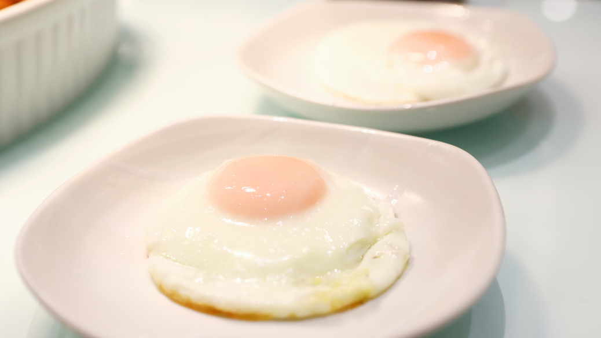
how far away is the fried egg at [274, 242] from the camera in this shot
[cm]

22.3

Would the pale orange yolk at [266, 187] be farther from the viewpoint than the spot at pixel [259, 122]? Answer yes or no.

no

In terms of distance from the camera, does the spot at pixel [183, 270] exceed the spot at pixel [528, 184]? Answer yes or no.

no

Give me the depth of the spot at pixel [3, 97]. [cm]

29.6

What's the straight distance from the spot at pixel [259, 122] over to the fried egg at [274, 242]? [cm]

7.6

